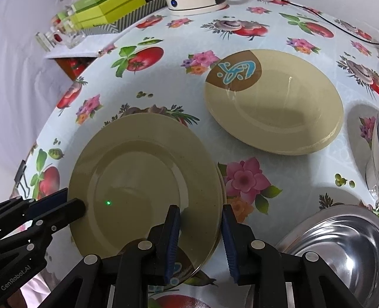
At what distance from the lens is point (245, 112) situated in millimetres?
166

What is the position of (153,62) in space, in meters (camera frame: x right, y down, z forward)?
(-0.057, -0.142, 0.253)

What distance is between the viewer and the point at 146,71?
245mm

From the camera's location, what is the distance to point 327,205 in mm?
118

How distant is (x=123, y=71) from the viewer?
26.5 centimetres

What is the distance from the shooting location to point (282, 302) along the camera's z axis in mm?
38

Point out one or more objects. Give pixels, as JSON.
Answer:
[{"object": "steel bowl", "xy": [345, 251]}]

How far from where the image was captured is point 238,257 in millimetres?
69

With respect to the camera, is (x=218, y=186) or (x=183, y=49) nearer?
(x=218, y=186)

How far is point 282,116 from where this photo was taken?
15.8 centimetres

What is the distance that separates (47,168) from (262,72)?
33.1cm

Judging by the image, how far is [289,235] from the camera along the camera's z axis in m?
0.088

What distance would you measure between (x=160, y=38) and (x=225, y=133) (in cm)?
24.6

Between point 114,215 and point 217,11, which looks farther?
point 217,11

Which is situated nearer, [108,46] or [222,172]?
[222,172]

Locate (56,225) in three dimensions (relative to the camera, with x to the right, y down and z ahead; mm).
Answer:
(-111, 56, 111)

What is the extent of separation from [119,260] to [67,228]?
0.509 feet

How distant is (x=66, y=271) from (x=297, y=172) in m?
0.272
